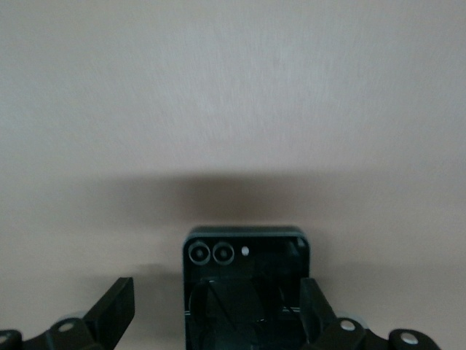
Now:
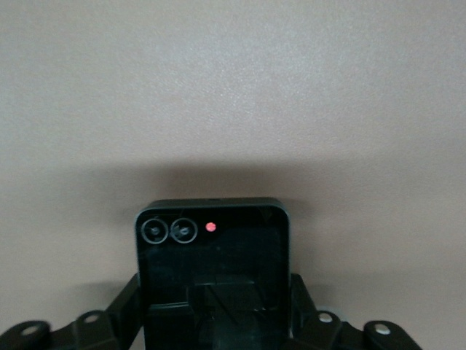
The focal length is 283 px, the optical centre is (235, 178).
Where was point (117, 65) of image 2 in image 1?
[177, 117]
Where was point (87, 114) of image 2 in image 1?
[149, 155]
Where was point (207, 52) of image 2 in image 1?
[250, 109]
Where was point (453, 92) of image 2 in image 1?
[451, 146]
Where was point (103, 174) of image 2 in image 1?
[159, 205]
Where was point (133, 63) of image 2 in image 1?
[190, 116]
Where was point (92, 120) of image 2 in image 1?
[154, 161]
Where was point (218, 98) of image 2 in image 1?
[258, 145]
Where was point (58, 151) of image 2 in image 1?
[124, 185]
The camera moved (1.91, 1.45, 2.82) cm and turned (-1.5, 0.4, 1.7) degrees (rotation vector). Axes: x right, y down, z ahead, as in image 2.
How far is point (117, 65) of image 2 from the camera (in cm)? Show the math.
Same point in image 1: (177, 117)
Lens distortion: small
Without the rotation = (177, 117) rotated by (1.5, -0.4, -1.7) degrees = (173, 111)
Shift in x = 173 - 117 = 56 px
Pixels from centre = 173 - 235 = -62 px
Depth = (focal length * move right - pixels from centre * move ahead) / shift = (283 * 1.91 - (-62) * 2.82) / 56 = (540.53 - (-174.84)) / 56 = 715.37 / 56 = 12.8 cm
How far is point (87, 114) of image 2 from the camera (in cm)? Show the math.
Same point in image 1: (149, 155)
Lens distortion: small
Without the rotation = (149, 155) rotated by (1.5, -0.4, -1.7) degrees = (146, 150)
Shift in x = 146 - 87 = 59 px
Pixels from centre = 146 - 235 = -89 px
Depth = (focal length * move right - pixels from centre * move ahead) / shift = (283 * 1.91 - (-89) * 2.82) / 59 = (540.53 - (-250.98)) / 59 = 791.51 / 59 = 13.4 cm
